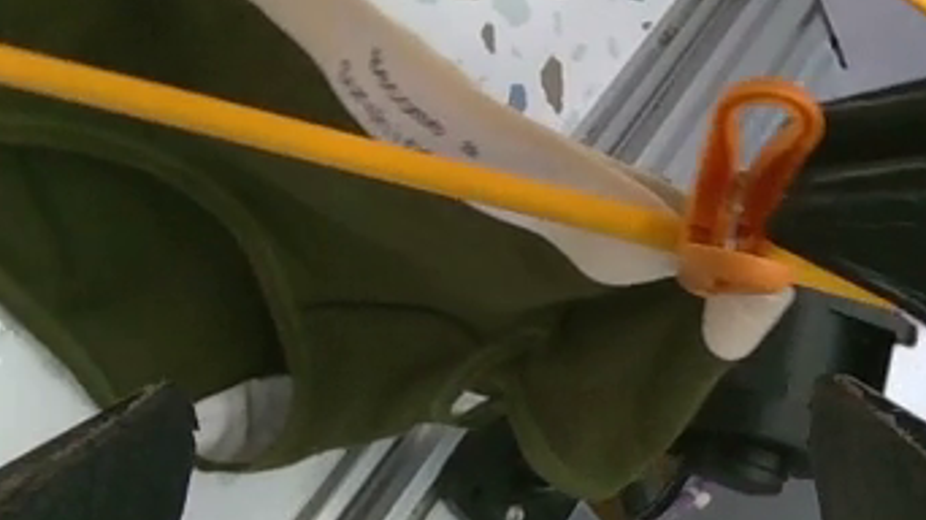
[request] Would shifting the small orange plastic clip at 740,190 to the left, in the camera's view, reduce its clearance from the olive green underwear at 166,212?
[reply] Yes
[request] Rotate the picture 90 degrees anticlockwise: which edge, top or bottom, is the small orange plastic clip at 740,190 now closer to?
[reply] Top
